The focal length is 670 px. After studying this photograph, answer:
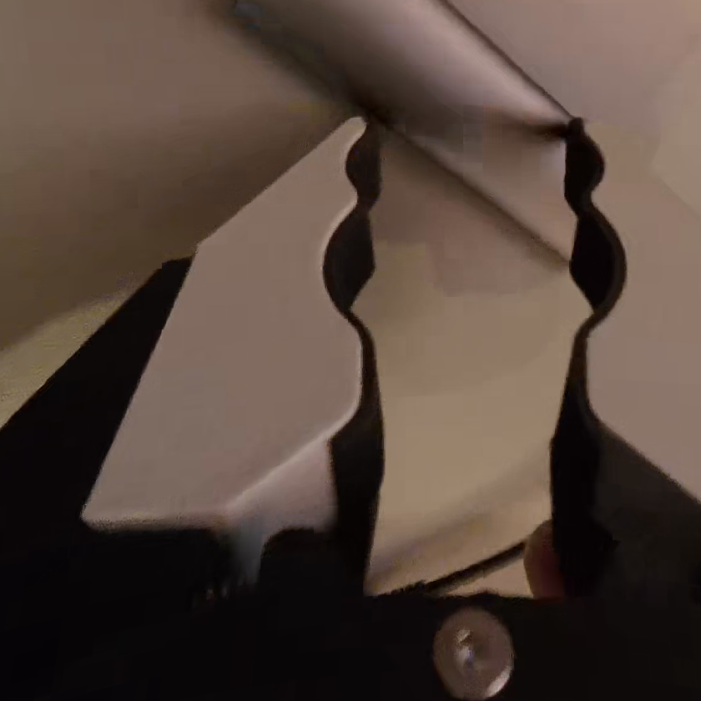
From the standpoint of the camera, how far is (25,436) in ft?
0.26

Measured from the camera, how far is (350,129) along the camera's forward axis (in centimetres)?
12.0

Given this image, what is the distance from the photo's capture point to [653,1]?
0.14 meters

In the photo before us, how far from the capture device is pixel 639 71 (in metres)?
0.15

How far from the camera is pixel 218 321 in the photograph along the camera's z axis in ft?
0.29

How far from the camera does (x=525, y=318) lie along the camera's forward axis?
0.18m

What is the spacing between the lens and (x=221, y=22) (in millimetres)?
132

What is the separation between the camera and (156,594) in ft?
0.22
